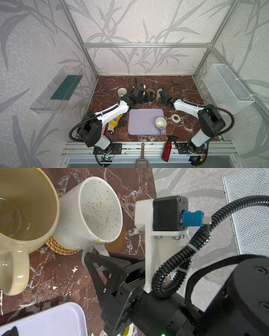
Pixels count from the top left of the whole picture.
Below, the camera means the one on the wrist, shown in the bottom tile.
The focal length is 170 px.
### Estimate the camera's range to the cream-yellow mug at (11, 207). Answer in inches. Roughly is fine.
It's about 8 inches away.

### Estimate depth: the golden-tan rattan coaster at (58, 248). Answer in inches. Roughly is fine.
Looks like 10 inches.

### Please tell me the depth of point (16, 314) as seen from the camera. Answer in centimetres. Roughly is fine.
Close to 20 centimetres.

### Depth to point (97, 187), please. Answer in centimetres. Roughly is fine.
24 centimetres or so.

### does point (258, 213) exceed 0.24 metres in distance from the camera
yes

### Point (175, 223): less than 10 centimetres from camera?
no

